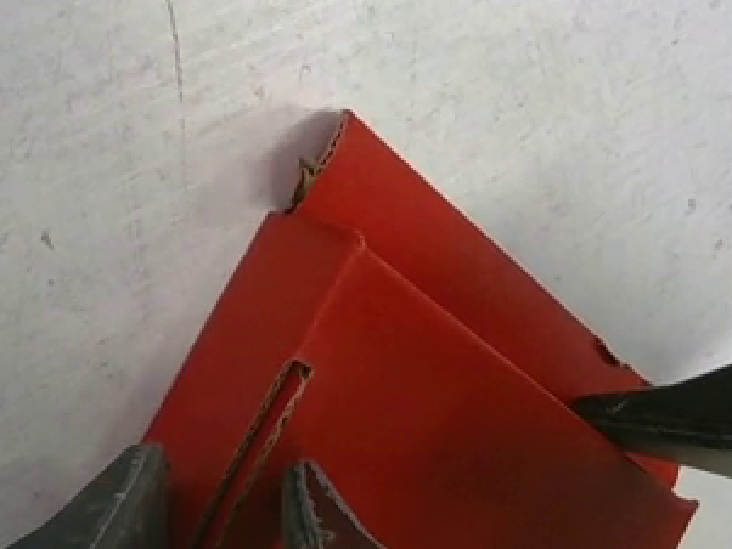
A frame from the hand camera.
<question>The spot at (555, 168) and the spot at (348, 93): which is further from the camera? Return JSON.</question>
<answer>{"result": "spot at (555, 168)"}</answer>
<question>What's the spatial distance between the spot at (694, 188) and the spot at (115, 115)? Use inches. No need to be exact. Return JSON.</question>
<answer>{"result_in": 6}</answer>
<question>Is the spot at (589, 472) nearer than 3.2in to the camera or not? Return JSON.</question>
<answer>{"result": false}</answer>
<question>which one closer to camera, the spot at (618, 360) or the spot at (115, 115)? Return JSON.</question>
<answer>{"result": "spot at (115, 115)"}</answer>
<question>What is the true 3D distance from the spot at (645, 540) to the spot at (555, 168)? Use inches. No need to be exact. Return JSON.</question>
<answer>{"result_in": 3}</answer>
<question>Let me know the depth of the spot at (645, 540). Use inches. No need to be exact. Return JSON.</question>
<answer>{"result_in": 8}</answer>
